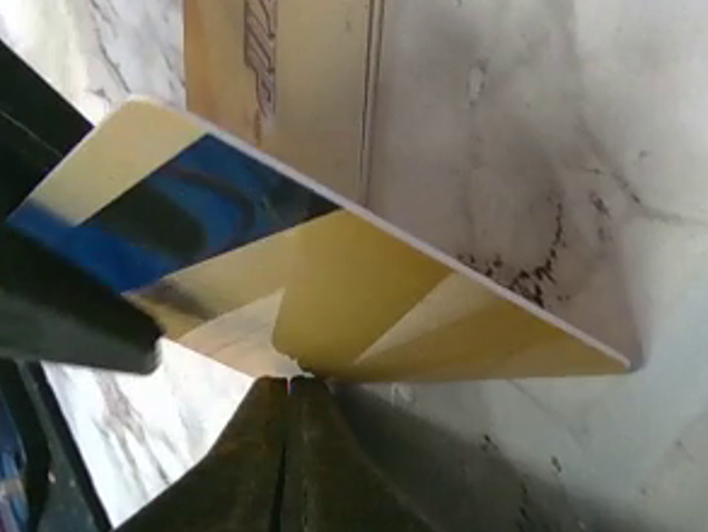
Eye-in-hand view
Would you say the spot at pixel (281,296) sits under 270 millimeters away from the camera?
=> yes
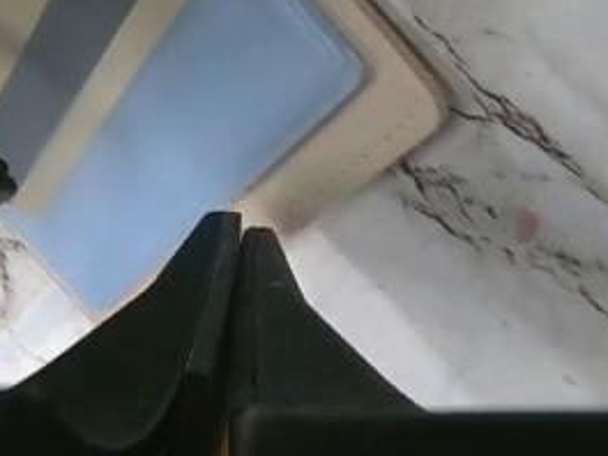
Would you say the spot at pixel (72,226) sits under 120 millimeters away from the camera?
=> no
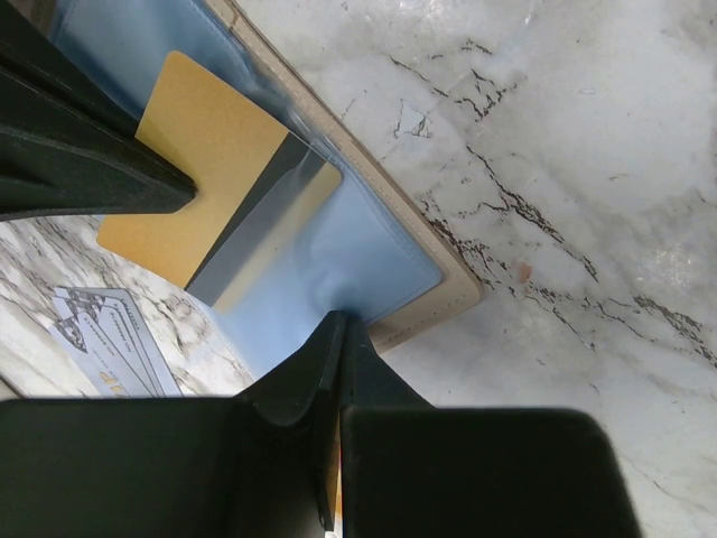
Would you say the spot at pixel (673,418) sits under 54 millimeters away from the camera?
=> no
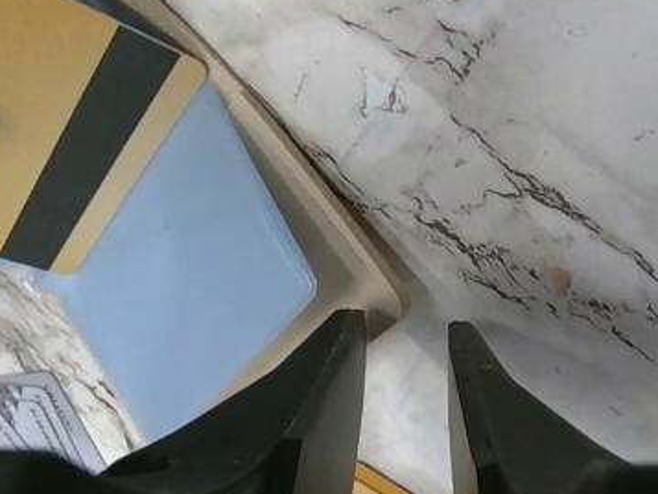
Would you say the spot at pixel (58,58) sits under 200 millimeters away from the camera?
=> yes
